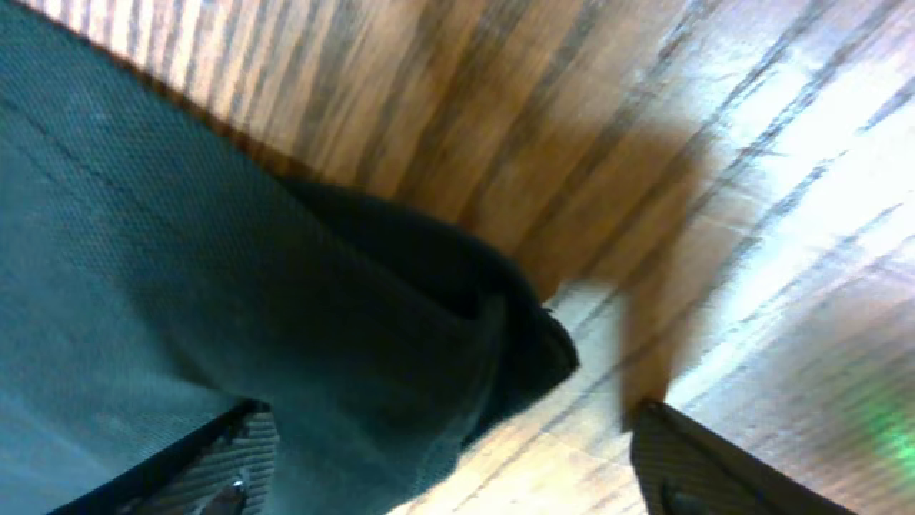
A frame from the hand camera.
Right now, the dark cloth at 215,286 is 0.053 meters from the gripper tips.
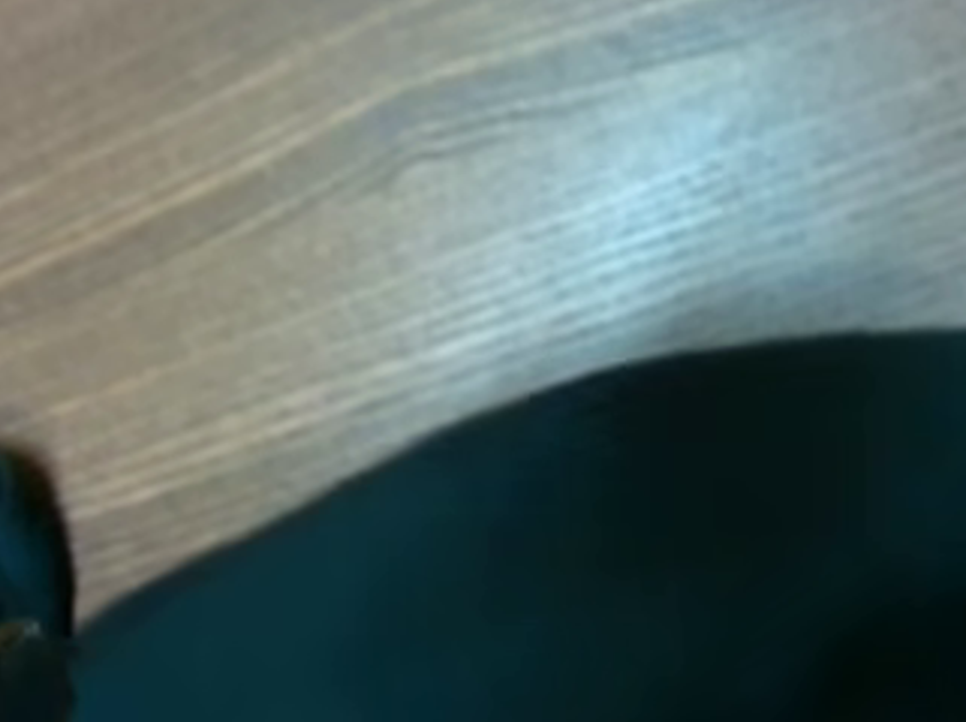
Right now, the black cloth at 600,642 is 0.150 meters from the gripper tips.
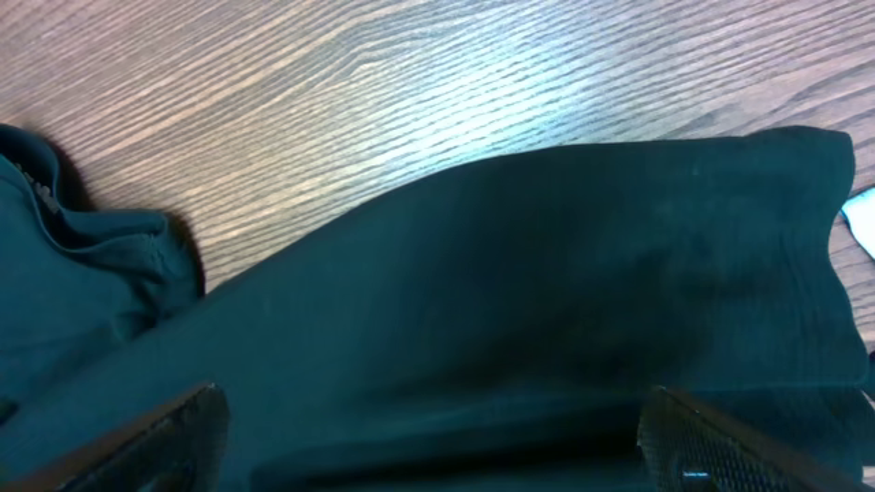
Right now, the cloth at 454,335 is 0.134 meters from the gripper tips.
